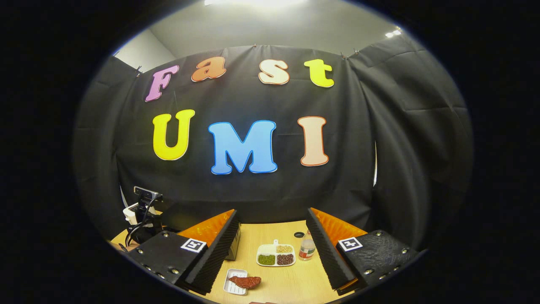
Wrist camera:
**Question:** Say the depth of pixel (338, 172).
**Answer:** 74.1 centimetres

**Question:** Tell me the distance between the camera and pixel (176, 70).
**Answer:** 58.8 centimetres

**Question:** Camera distance of pixel (291, 189)?
**Answer:** 71.7 centimetres

**Question:** need distance pixel (291, 189) to pixel (338, 172)
**Answer:** 31.5 centimetres

